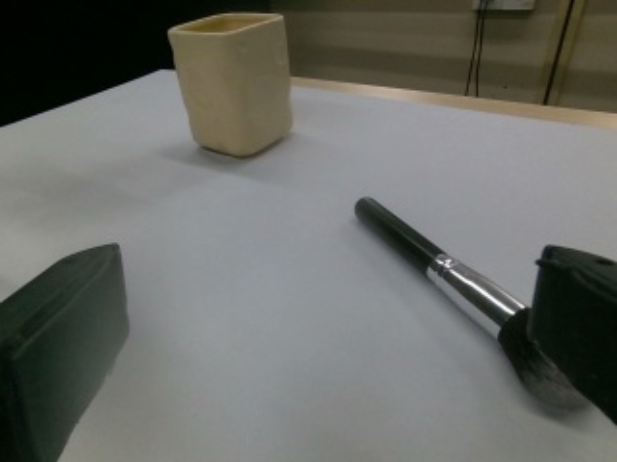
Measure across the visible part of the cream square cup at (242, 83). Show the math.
Real size ≈ 9.8 cm
Edge pixels: (182, 96), (290, 73)
Apparent size = √((290 - 182)² + (96 - 73)²) = 110 px
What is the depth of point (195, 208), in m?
0.320
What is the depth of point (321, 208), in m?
0.304
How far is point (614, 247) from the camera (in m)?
0.241
